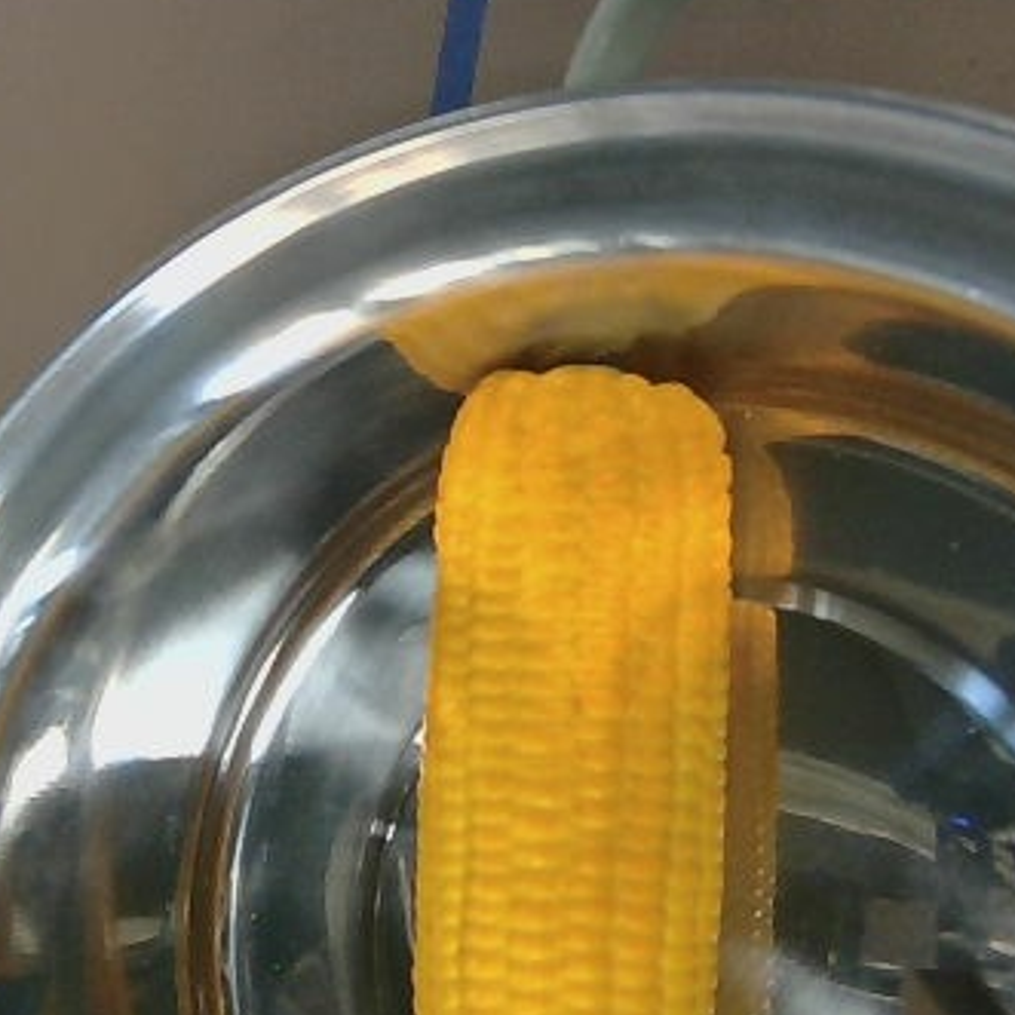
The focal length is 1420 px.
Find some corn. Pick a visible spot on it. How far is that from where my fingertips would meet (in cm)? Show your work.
Where the fingertips would meet: pixel (467, 1008), depth ≈ 16.0 cm
Corn: pixel (571, 801), depth ≈ 20.5 cm
Ahead = object depth − fingertip depth = 20.5 − 16.0 = 4.5 cm
Right of the fingertips ≈ 1.8 cm
Down from the fingertips ≈ -1.4 cm
Total distance = √(ahead² + right² + down²) = √(4.5² + 1.8² + (-1.4)²) = 5.0 cm
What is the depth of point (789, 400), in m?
0.22
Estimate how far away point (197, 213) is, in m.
0.36
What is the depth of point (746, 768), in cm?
23.2
